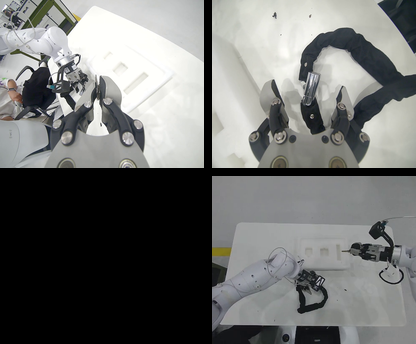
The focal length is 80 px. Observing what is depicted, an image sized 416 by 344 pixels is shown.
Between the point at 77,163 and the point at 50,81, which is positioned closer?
the point at 77,163

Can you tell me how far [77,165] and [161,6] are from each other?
1617 mm

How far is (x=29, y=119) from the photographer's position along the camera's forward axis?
74.9 cm

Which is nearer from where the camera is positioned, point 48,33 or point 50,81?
point 48,33

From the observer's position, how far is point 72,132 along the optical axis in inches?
2.38

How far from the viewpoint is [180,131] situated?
231 millimetres

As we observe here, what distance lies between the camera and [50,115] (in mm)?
868

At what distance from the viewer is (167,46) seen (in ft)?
0.973

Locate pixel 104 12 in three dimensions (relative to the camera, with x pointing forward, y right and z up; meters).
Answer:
(0.494, 0.013, 0.457)

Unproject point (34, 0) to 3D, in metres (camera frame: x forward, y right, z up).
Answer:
(1.004, -0.985, 1.230)

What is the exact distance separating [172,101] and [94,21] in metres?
0.605

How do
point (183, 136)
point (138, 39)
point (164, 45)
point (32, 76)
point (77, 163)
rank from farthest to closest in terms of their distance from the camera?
point (32, 76), point (138, 39), point (164, 45), point (183, 136), point (77, 163)

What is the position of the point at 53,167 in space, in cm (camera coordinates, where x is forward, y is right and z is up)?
(4.3, -2.8, -4.9)

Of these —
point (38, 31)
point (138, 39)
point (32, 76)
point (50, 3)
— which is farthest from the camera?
point (50, 3)

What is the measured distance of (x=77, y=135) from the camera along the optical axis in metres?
0.060

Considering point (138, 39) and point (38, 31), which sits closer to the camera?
point (38, 31)

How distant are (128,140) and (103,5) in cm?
215.7

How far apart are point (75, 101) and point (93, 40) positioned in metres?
0.377

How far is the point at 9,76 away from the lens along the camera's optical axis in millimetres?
2685

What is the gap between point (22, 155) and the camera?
321 millimetres

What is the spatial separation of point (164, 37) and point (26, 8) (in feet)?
6.211

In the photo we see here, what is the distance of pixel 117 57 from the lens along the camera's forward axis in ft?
1.138

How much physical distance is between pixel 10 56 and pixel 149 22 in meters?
5.398
